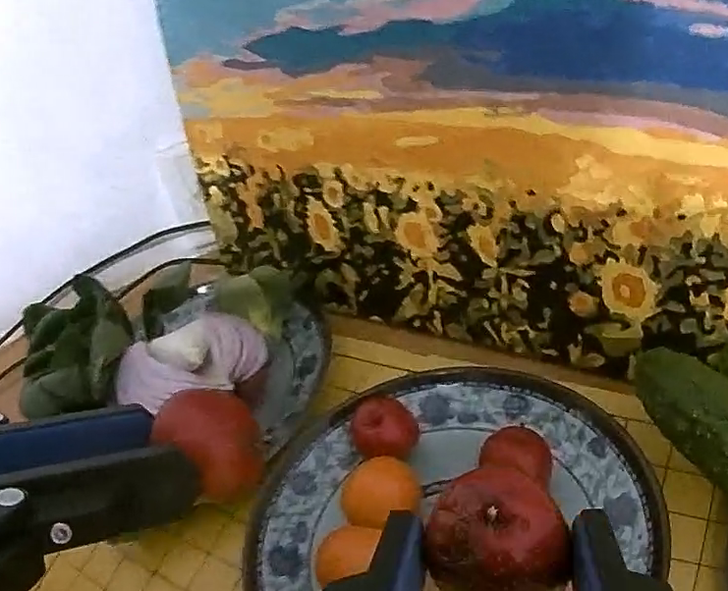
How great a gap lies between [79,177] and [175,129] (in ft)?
0.283

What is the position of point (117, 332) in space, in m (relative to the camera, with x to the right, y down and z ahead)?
(-0.133, 0.016, 0.304)

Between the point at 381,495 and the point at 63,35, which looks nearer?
the point at 381,495

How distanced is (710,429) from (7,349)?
1.728ft

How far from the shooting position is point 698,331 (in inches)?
9.62

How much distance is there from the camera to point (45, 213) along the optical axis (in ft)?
1.436

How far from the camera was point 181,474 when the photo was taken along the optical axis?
13.5 centimetres

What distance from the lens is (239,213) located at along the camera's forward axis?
1.258 ft

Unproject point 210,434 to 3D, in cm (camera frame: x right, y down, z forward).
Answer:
(-3.9, 3.3, 14.5)

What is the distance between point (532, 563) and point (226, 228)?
340 mm

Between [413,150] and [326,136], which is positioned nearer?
[413,150]

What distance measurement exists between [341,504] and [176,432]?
11.7 cm

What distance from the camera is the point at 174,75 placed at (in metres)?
0.347

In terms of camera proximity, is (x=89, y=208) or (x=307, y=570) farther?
(x=89, y=208)

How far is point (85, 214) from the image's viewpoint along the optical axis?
447 mm

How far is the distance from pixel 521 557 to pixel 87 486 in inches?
3.60

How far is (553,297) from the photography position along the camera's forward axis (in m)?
0.283

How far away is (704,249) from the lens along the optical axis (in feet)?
0.734

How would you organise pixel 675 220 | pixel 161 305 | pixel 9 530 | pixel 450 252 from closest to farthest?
pixel 9 530
pixel 675 220
pixel 450 252
pixel 161 305

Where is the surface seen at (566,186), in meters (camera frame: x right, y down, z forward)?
(0.085, -0.049, 0.248)

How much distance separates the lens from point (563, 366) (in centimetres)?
30.4

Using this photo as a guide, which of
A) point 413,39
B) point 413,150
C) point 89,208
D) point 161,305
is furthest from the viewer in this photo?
point 89,208

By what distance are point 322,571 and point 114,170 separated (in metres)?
0.350
